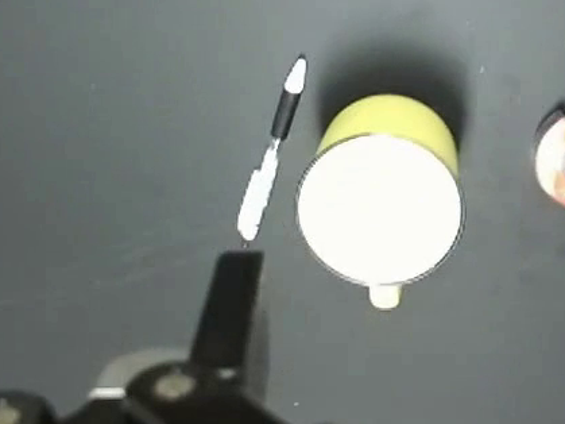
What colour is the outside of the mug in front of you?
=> Yellow
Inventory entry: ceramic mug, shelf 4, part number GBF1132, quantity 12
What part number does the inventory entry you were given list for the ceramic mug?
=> GBF1132
What distance separates the spot at (371, 33) from the camera, in inches? Digits only.
=> 23.4
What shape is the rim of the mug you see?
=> Round
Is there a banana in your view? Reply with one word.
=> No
